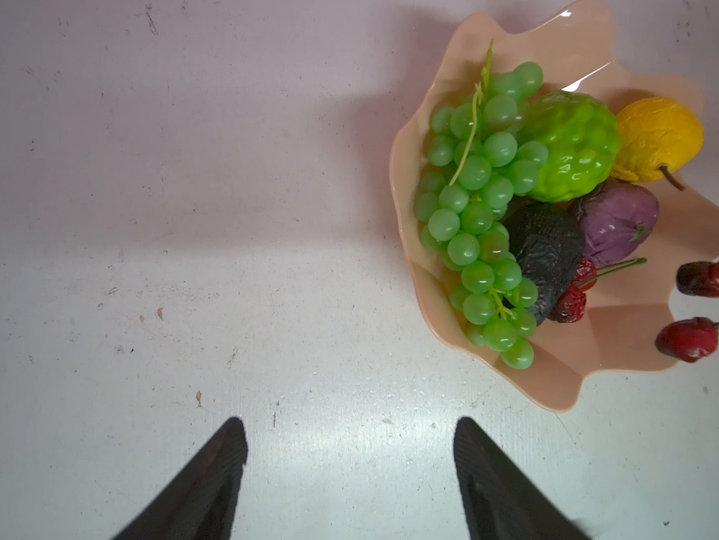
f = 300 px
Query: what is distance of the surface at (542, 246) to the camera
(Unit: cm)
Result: 20.8 centimetres.
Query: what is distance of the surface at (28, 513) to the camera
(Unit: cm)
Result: 19.3 centimetres.
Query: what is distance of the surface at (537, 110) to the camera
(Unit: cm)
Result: 20.0 centimetres.
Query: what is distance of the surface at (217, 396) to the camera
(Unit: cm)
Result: 21.8 centimetres.
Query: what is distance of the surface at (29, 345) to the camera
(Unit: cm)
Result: 19.4 centimetres.
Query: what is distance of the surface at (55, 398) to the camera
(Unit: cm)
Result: 19.7 centimetres.
